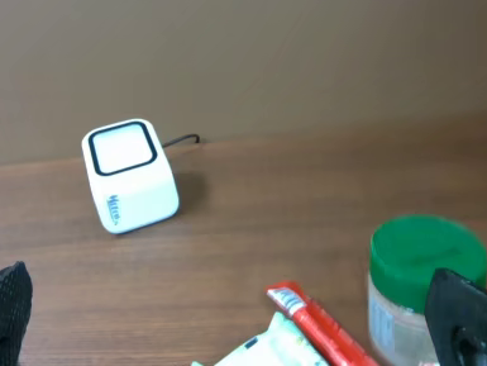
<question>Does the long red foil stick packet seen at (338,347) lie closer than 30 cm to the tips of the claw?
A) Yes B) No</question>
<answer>A)</answer>
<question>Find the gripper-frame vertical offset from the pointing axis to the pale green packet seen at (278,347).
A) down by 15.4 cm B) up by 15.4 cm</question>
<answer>A)</answer>
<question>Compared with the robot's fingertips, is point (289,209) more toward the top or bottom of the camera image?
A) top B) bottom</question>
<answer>A)</answer>
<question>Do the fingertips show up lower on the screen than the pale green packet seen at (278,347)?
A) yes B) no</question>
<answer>B)</answer>
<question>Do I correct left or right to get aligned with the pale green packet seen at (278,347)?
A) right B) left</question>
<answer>A)</answer>
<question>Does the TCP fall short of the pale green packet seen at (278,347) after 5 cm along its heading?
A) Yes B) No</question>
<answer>A)</answer>
